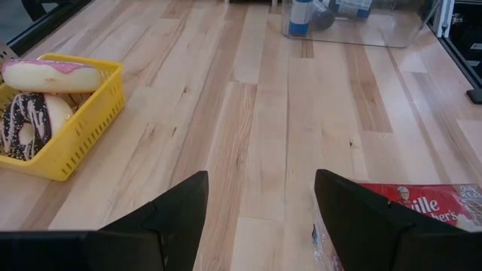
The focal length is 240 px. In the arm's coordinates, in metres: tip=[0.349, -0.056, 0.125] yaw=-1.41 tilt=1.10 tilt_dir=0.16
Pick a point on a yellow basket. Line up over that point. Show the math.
Yellow basket: at (56, 161)
Spot straight below the gripper: (254, 267)
Gap right in the picture: about -0.192 m
Gap up in the picture: about 0.083 m
Picture right, in the arm's axes = (cos(yaw), sin(yaw)) = (cos(-1.41), sin(-1.41)) = (0.160, -0.987)
Picture up, in the arm's axes = (-sin(yaw), cos(yaw)) = (0.987, 0.160)
Move = gap right * picture right + gap up * picture up = -0.192 * (0.160, -0.987) + 0.083 * (0.987, 0.160) = (0.051, 0.203) m
Goal = tip + move = (0.349, -0.056) + (0.051, 0.203) = (0.400, 0.147) m
Distance to move = sqrt(0.051^2 + 0.203^2) = 0.209 m
Already lined up (within 0.02 m)? 0.209 >= 0.02, so no
